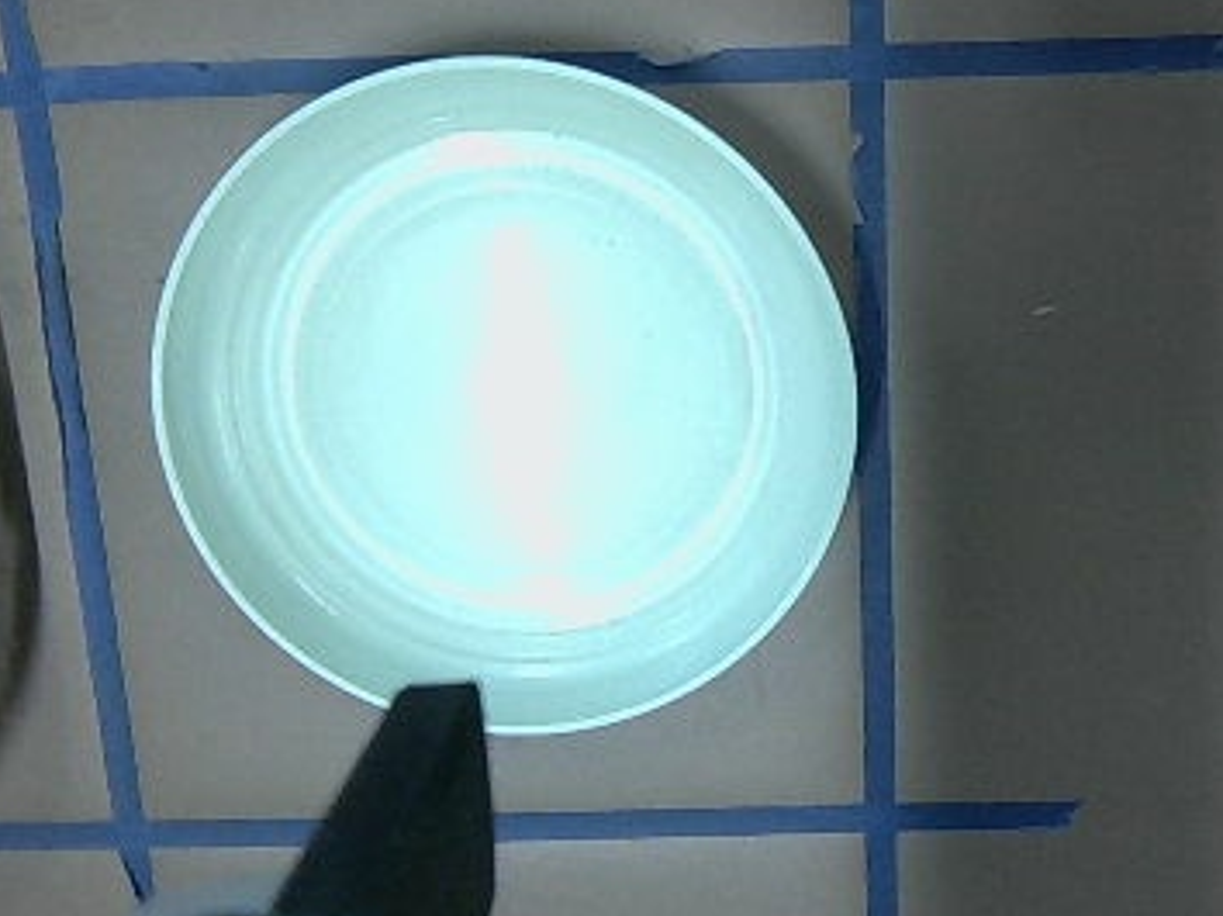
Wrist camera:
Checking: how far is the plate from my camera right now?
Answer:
46.8 centimeters
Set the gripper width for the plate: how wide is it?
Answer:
19.7 centimeters
